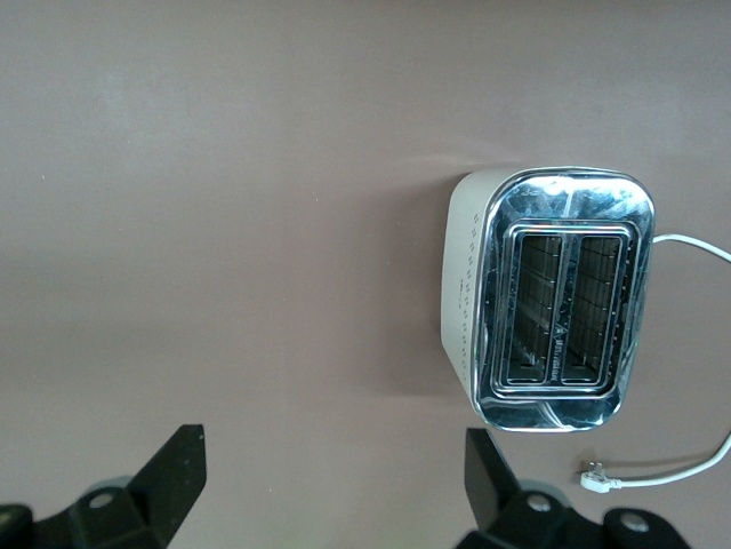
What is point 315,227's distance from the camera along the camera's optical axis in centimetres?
54.8

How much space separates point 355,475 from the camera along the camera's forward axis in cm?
63.3

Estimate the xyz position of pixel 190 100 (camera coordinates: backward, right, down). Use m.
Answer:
(-0.509, -0.207, -0.204)

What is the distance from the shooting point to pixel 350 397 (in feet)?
1.982

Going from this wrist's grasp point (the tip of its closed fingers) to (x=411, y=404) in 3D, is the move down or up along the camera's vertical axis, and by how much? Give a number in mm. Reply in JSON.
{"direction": "down", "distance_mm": 116}

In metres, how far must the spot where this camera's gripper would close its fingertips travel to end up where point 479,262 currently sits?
0.260

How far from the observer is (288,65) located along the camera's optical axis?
0.505 metres

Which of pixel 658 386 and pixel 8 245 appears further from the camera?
pixel 658 386

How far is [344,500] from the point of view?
2.109 ft

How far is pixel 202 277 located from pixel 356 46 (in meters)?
0.334

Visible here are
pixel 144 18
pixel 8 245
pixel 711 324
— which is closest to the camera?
pixel 144 18

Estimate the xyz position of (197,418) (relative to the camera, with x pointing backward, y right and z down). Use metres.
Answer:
(-0.604, -0.235, 0.194)

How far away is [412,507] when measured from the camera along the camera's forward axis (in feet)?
2.131

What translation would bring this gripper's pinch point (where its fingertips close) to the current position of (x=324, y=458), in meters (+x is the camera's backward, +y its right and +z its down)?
(-0.461, -0.051, 0.198)

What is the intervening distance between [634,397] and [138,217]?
2.310ft

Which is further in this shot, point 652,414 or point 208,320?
point 652,414

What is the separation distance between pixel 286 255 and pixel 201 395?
0.227 metres

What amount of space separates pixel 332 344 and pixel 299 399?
92 millimetres

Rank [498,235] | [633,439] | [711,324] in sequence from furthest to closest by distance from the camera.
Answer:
[633,439]
[711,324]
[498,235]

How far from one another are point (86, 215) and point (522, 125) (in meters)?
0.540

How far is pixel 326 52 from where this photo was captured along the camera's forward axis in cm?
50.3

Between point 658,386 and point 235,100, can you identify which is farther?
point 658,386

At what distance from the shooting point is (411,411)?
61.2cm

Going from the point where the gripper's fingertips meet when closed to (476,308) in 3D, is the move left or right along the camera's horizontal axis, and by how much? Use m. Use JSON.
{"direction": "right", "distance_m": 0.108}

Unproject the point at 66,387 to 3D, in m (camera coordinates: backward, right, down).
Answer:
(-0.586, -0.404, 0.148)

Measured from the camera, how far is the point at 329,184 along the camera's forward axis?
0.537 meters

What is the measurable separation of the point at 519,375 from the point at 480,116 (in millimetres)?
304
